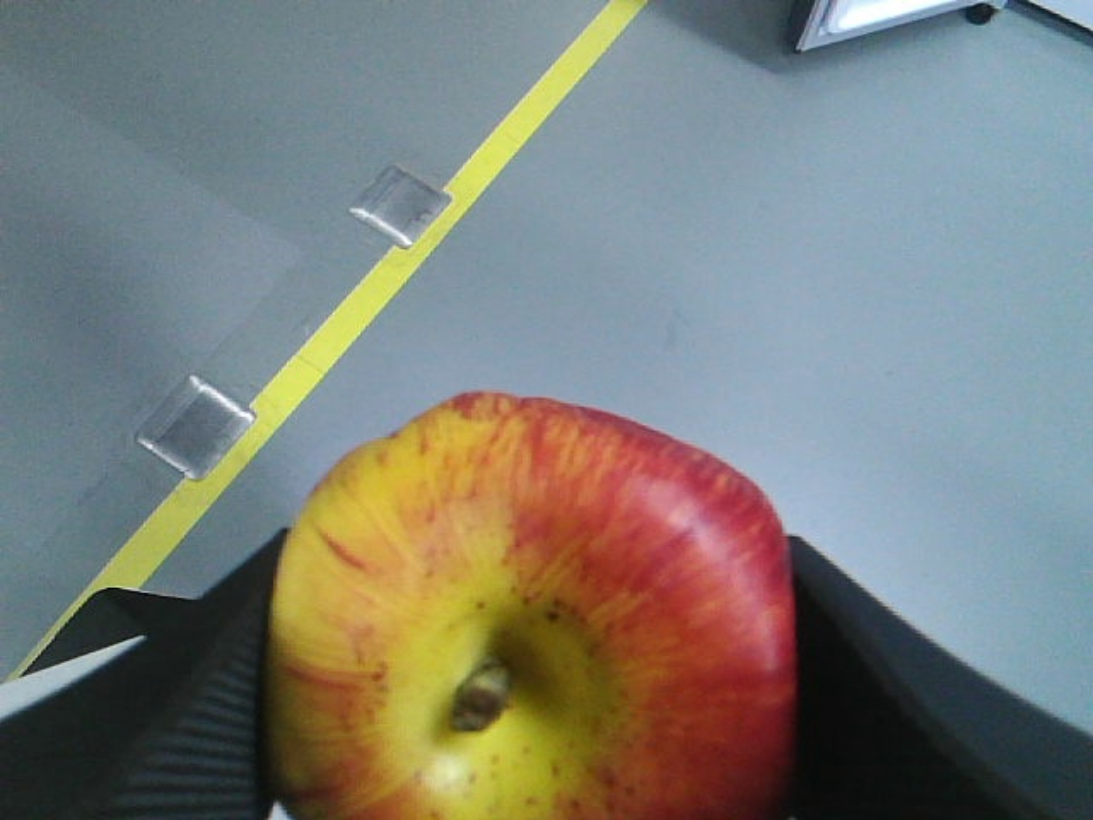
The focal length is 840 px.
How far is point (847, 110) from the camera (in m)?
1.400
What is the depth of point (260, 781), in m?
0.097
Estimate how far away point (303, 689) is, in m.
0.094
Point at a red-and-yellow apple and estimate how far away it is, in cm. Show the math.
Position in the image: (564, 564)
Edges: (272, 606), (793, 606)
Apparent span = 793 - 272 = 521 px
Real span ≈ 6.2 cm
Distance = focal length · real span / apparent span = 840 · 6.2 / 521 = 10.0 cm
